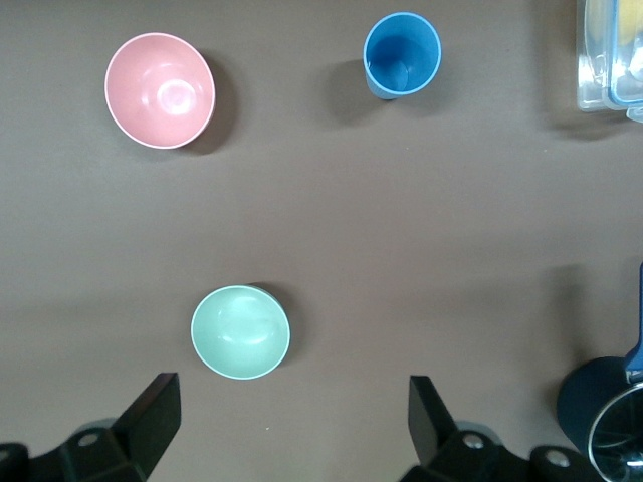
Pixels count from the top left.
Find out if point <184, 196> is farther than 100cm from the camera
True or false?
false
